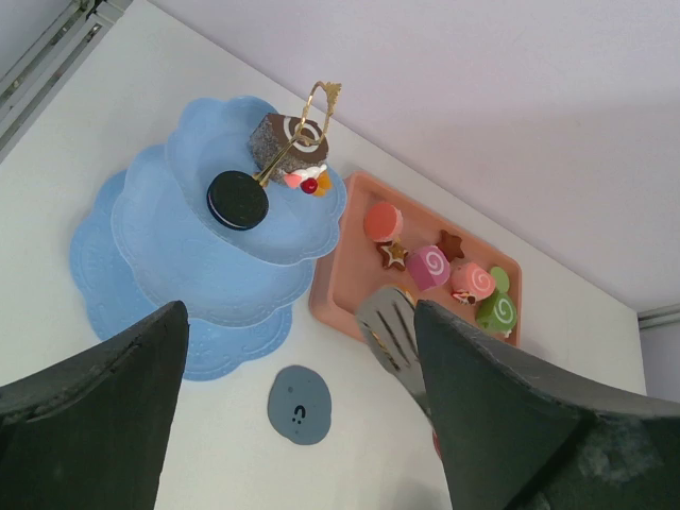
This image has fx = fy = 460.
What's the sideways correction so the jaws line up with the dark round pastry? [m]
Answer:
Left 0.049 metres
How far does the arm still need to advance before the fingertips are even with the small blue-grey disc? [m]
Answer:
0.123 metres
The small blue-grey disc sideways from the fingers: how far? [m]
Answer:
Left 0.006 metres
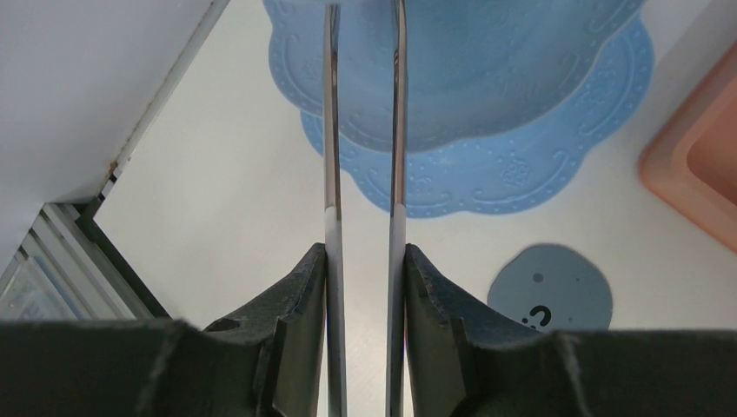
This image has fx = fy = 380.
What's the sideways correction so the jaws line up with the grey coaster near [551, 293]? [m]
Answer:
Right 0.133 metres
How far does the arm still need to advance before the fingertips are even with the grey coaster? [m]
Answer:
0.042 metres
